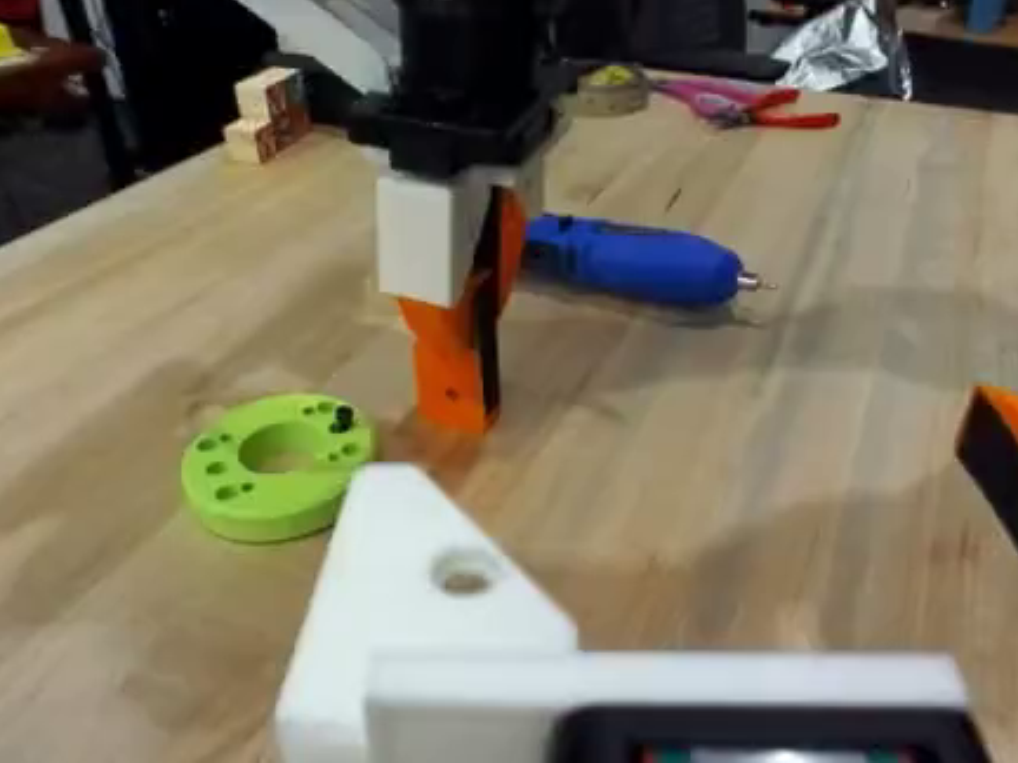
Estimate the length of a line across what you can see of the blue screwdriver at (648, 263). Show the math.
Physical size ≈ 4.4 cm
Opposite edges: (643, 300), (653, 230)
Size in the image = sqrt((653 - 643)^2 + (300 - 230)^2) = 71 px
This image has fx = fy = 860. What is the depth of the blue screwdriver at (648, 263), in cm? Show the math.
Depth = focal length * physical size / size in the image = 860 * 4.4 / 71 = 53.3 cm
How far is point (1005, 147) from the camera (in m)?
0.797
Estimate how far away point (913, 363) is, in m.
0.501
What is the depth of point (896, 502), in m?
0.405
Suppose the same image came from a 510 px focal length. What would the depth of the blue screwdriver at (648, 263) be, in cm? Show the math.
Depth = focal length * physical size / size in the image = 510 * 4.4 / 71 = 31.6 cm
